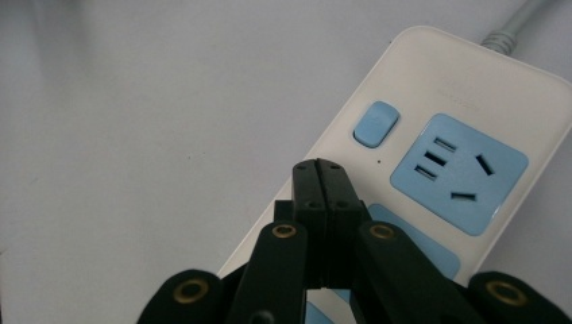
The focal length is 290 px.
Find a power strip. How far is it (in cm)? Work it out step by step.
Location: (444, 135)
Edges: (368, 75), (526, 193)
Size in the image = √((526 − 368)² + (193 − 75)²) = 197 px
Physical size ≈ 6.9 cm
Distance = focal length × physical size / size in the image = 290 × 6.9 / 197 = 10.2 cm
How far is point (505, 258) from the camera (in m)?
0.115
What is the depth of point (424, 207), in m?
0.101
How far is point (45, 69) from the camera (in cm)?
21.6
